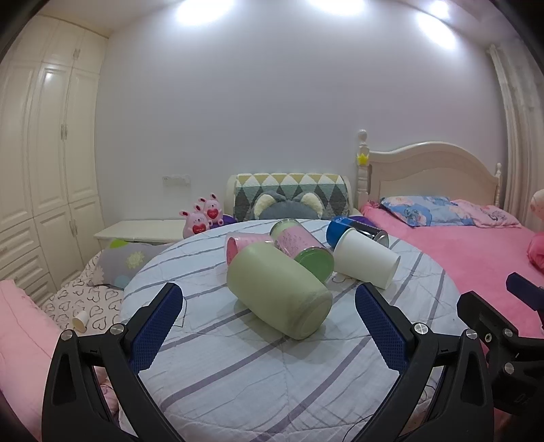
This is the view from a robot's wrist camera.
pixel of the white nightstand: (143,231)
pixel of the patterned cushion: (292,194)
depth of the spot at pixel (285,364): 15.8 cm.
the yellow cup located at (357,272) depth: Not in frame.
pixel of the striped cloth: (238,367)
